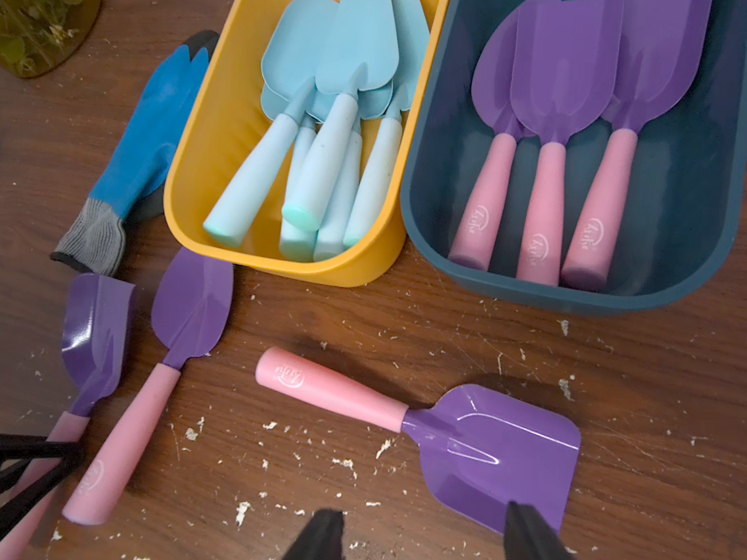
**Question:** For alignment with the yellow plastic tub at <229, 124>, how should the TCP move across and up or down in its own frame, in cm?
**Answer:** Left 14.1 cm, up 7.9 cm.

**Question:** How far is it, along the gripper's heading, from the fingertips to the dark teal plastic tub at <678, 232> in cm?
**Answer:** 16.7 cm.

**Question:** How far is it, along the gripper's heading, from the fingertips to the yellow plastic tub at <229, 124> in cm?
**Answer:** 25.5 cm.

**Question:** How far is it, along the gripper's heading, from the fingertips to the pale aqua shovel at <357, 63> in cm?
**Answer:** 27.5 cm.

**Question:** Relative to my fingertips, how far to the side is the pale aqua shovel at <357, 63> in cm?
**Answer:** Left 4.4 cm.

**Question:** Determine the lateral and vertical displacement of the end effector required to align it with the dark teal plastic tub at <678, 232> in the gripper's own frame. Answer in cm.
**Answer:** Right 16.0 cm, up 2.6 cm.

